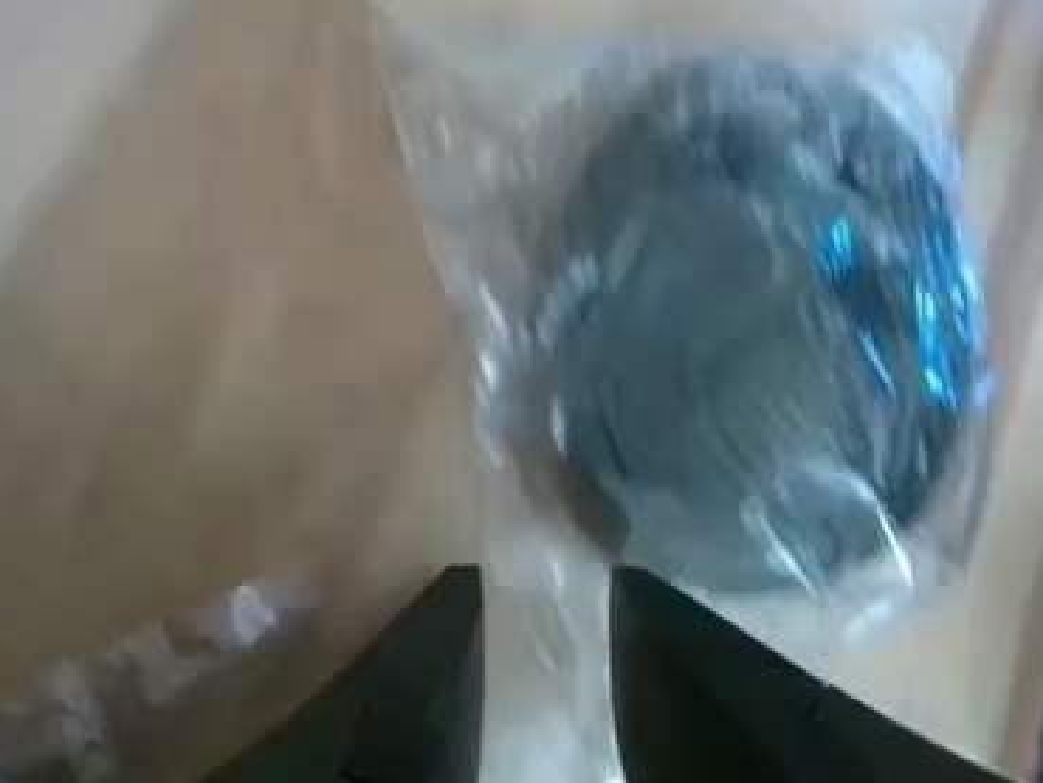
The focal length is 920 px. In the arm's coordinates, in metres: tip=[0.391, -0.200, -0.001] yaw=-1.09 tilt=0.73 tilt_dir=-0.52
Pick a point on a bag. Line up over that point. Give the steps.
Bag: at (751, 356)
Where the gripper would land: (521, 600)
Error right in the image ≈ 0.038 m
Error up in the image ≈ 0.033 m
Image right, in the arm's axes = (cos(yaw), sin(yaw)) = (cos(-1.09), sin(-1.09)) = (0.462, -0.887)
Image up, in the arm's axes = (-sin(yaw), cos(yaw)) = (0.887, 0.462)
Move = error right · image right + error up · image up = 0.038 · (0.462, -0.887) + 0.033 · (0.887, 0.462) = (0.047, -0.018) m
Goal = tip + move = (0.391, -0.200) + (0.047, -0.018) = (0.438, -0.218) m
Length of the move = √(0.047² + (-0.018)²) = 0.050 m
Lined up before the move (within 0.02 m)? 0.050 ≥ 0.02, so no
